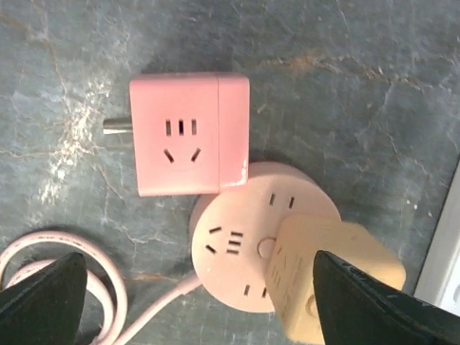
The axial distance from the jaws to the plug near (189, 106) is 3.4 inches.
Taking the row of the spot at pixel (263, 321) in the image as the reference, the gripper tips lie above it.
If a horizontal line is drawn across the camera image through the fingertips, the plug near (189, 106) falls above it.
